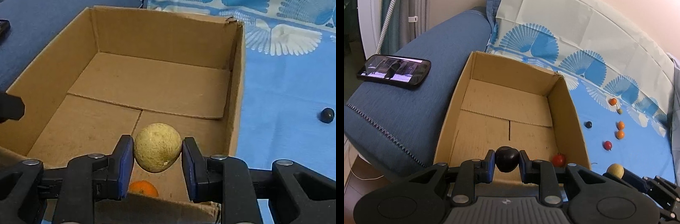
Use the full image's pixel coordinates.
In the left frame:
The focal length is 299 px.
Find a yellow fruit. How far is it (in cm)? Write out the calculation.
Position in the image: (158, 147)
Edge pixels: (157, 173), (159, 122)
Size in pixels = √((159 - 157)² + (173 - 122)²) = 51 px
Physical size ≈ 2.3 cm
Distance from the camera = focal length × physical size / size in pixels = 299 × 2.3 / 51 = 13.5 cm
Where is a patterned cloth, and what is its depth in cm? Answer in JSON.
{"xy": [301, 117], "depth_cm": 45.7}
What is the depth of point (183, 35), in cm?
51.1
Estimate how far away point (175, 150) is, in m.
0.13
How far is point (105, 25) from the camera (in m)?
0.54
